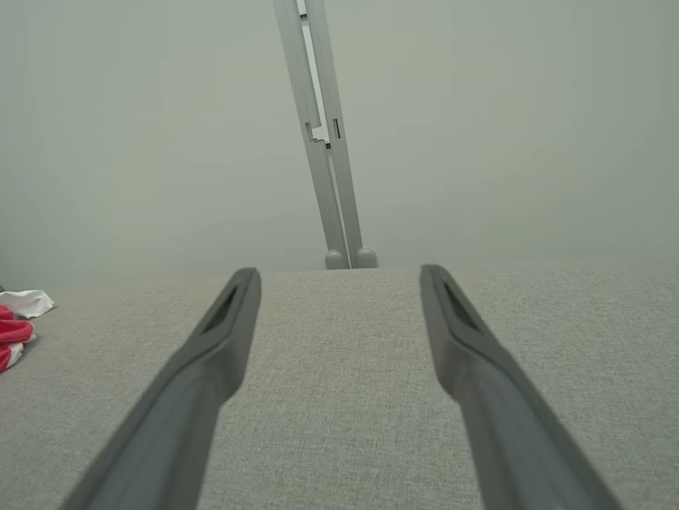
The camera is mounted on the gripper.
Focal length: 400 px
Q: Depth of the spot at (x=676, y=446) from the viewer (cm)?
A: I'd estimate 22.8 cm.
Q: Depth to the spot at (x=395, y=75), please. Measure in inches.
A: 26.2 in.
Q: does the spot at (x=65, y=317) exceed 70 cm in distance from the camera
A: no
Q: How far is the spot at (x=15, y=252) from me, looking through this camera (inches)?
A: Roughly 40.1 in from the viewpoint.
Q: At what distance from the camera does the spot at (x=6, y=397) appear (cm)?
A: The depth is 37.2 cm.
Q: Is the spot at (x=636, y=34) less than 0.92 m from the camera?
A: yes
